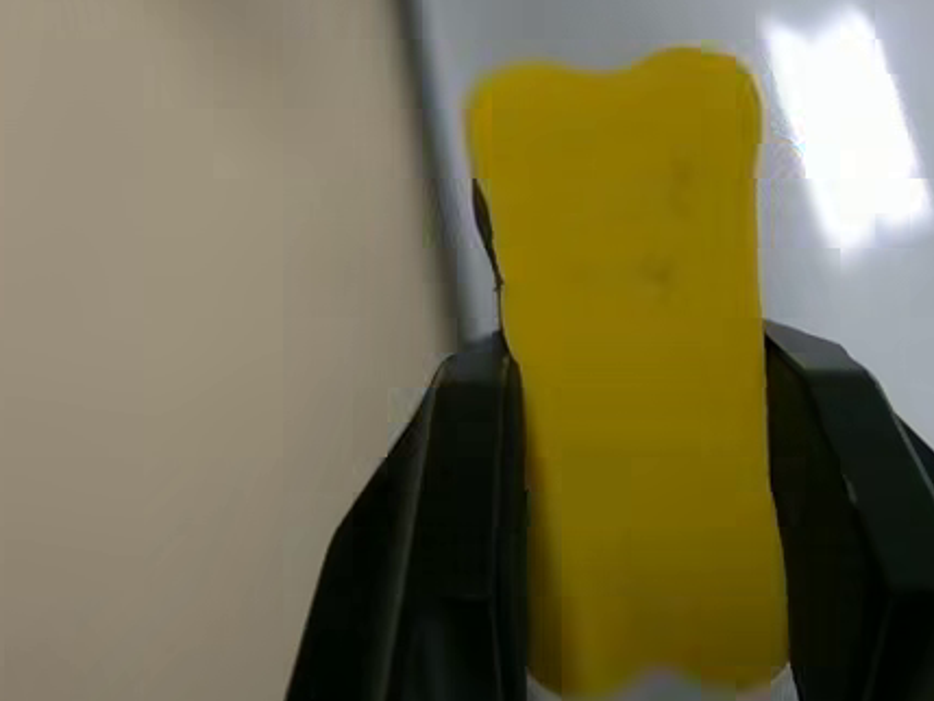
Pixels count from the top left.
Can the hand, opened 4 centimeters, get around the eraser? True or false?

True

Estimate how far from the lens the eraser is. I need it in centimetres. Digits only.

8.4

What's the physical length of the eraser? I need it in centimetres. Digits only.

6.1

